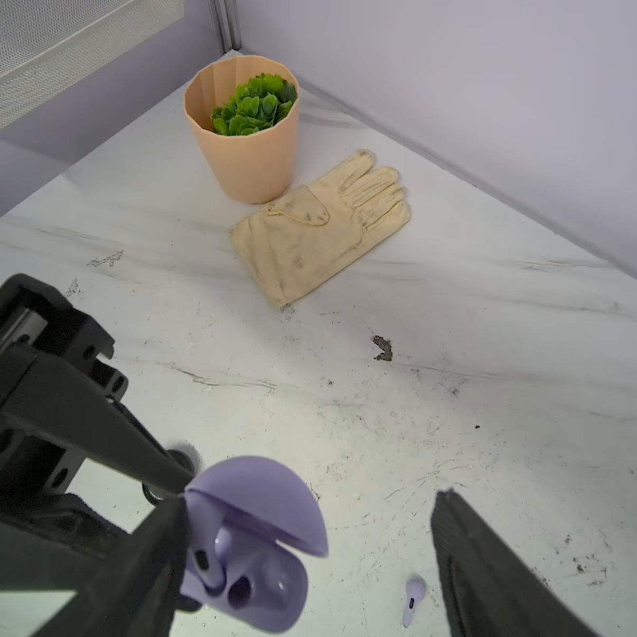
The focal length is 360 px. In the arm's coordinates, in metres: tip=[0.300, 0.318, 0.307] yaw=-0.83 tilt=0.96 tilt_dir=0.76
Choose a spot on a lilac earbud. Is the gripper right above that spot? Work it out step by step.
Lilac earbud: pixel (416, 587)
Where the gripper would land: (303, 511)
Gap right in the picture ≈ 0.095 m
Gap up in the picture ≈ -0.057 m
Picture right, in the arm's axes = (cos(yaw), sin(yaw)) = (cos(-0.83), sin(-0.83)) = (0.675, -0.738)
Picture up, in the arm's axes = (-sin(yaw), cos(yaw)) = (0.738, 0.675)
Move = gap right · picture right + gap up · picture up = 0.095 · (0.675, -0.738) + (-0.057) · (0.738, 0.675) = (0.022, -0.109) m
Goal = tip + move = (0.300, 0.318) + (0.022, -0.109) = (0.322, 0.209) m
Length of the move = √(0.022² + (-0.109)²) = 0.111 m
Lined up (within 0.02 m)? 0.111 ≥ 0.02, so no
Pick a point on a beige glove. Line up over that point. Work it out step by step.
Beige glove: pixel (307, 235)
Where the gripper would land: (303, 511)
Gap right in the picture ≈ -0.001 m
Gap up in the picture ≈ 0.304 m
Picture right, in the arm's axes = (cos(yaw), sin(yaw)) = (cos(-0.83), sin(-0.83)) = (0.675, -0.738)
Picture up, in the arm's axes = (-sin(yaw), cos(yaw)) = (0.738, 0.675)
Move = gap right · picture right + gap up · picture up = -0.001 · (0.675, -0.738) + 0.304 · (0.738, 0.675) = (0.224, 0.206) m
Goal = tip + move = (0.300, 0.318) + (0.224, 0.206) = (0.524, 0.524) m
Length of the move = √(0.224² + 0.206²) = 0.304 m
Lined up before the move (within 0.02 m)? 0.304 ≥ 0.02, so no
